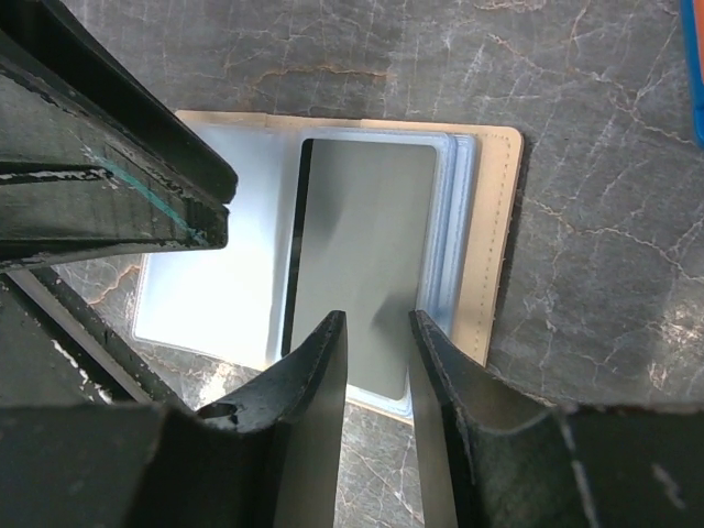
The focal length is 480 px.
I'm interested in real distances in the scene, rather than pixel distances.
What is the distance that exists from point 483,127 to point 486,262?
4.3 cm

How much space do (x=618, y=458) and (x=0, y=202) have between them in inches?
5.82

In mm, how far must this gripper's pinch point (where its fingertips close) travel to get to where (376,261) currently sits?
23

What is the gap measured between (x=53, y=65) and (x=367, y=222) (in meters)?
0.10

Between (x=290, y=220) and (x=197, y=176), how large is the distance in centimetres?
3.6

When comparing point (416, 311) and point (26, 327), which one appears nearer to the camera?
point (416, 311)

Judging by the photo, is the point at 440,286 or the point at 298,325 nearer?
the point at 440,286

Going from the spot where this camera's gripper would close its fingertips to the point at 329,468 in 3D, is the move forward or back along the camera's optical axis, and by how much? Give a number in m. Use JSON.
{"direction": "back", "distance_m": 0.050}

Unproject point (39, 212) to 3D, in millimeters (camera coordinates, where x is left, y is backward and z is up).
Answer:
(83, -131, 14)

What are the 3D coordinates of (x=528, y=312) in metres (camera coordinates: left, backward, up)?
(-0.056, -0.148, -0.016)

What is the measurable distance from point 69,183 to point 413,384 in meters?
0.11

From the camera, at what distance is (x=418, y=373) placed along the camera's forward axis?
11.5 cm

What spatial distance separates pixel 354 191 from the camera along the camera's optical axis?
16.7cm

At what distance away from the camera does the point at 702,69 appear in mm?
89

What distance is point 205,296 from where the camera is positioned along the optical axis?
209 mm

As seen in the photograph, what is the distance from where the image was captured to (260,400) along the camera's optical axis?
7.9cm

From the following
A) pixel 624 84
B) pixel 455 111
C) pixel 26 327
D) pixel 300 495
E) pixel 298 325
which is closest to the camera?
pixel 300 495

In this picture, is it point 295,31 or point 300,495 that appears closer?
point 300,495

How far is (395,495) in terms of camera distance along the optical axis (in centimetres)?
17.6

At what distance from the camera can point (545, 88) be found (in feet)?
0.47

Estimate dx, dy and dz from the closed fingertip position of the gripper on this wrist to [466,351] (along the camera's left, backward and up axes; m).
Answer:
(-0.030, -0.005, -0.011)

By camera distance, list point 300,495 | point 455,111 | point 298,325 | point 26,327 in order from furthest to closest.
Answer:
point 26,327 > point 298,325 > point 455,111 > point 300,495

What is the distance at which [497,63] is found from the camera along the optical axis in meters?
0.15

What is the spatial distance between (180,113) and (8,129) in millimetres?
107

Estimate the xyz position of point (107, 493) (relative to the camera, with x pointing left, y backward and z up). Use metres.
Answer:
(0.015, -0.031, -0.015)

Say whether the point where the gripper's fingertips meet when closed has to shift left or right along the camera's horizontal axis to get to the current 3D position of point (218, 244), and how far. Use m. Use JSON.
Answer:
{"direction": "left", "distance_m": 0.049}

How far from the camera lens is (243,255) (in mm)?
195
